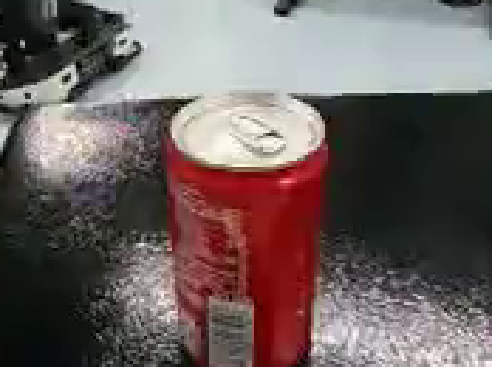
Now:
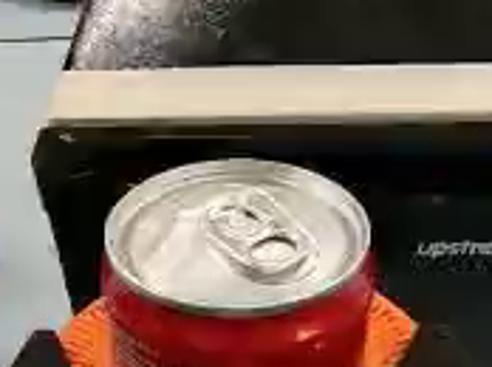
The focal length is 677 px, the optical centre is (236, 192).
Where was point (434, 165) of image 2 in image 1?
out of view
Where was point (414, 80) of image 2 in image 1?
out of view
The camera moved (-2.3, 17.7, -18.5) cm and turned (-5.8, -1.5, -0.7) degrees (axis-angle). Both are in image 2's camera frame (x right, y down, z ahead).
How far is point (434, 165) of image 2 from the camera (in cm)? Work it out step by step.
In image 1: out of view, so can't triangulate
Estimated depth ≈ 34.8 cm
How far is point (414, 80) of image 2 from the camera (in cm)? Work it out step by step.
In image 1: out of view, so can't triangulate
Estimated depth ≈ 38.5 cm
